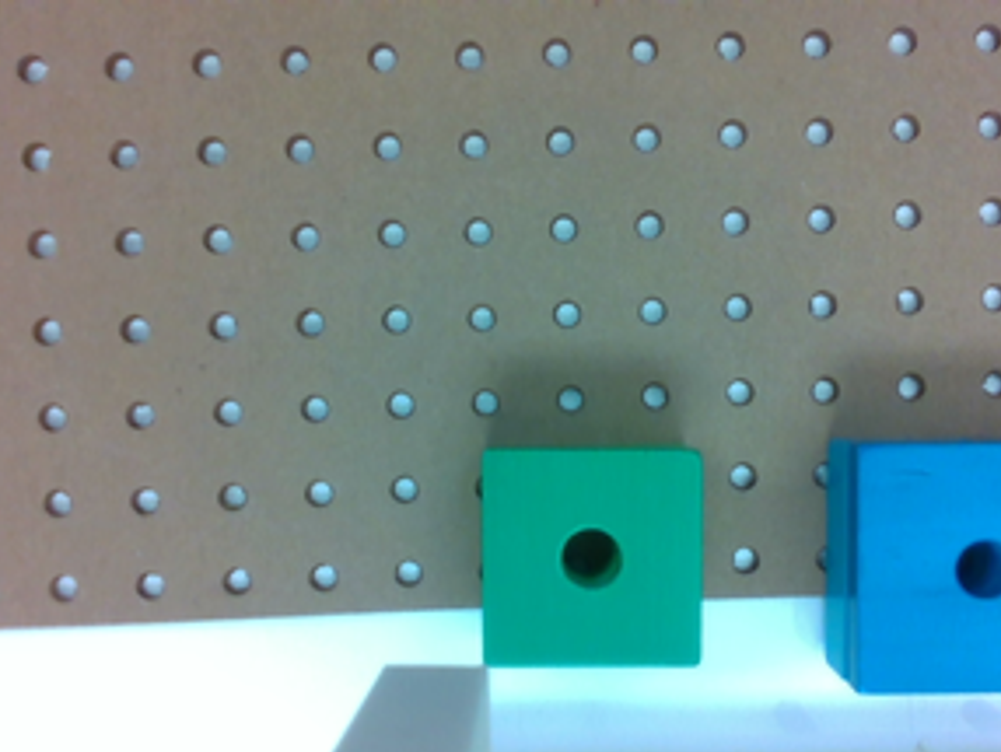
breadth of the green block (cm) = 5.7
